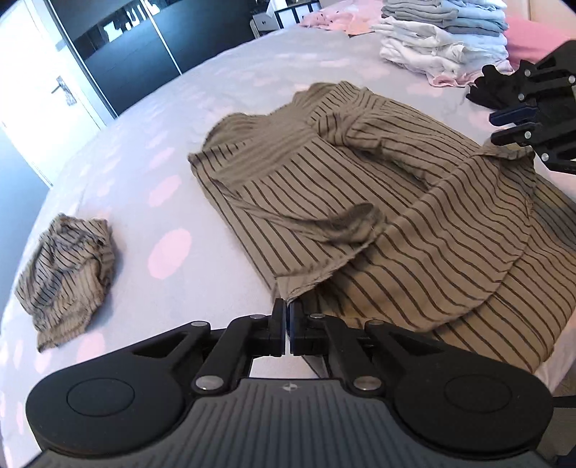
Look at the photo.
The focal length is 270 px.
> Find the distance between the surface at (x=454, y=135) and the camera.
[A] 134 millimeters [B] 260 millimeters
[B] 260 millimeters
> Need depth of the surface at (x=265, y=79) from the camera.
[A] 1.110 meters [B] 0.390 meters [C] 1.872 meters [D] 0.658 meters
[D] 0.658 meters
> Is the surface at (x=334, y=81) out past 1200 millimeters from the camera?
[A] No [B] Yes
[A] No
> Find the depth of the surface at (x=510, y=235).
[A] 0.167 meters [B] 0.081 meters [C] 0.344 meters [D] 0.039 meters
[A] 0.167 meters
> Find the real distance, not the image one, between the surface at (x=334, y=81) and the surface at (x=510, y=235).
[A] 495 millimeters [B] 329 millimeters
[A] 495 millimeters
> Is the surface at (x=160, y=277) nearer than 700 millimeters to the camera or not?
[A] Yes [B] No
[A] Yes
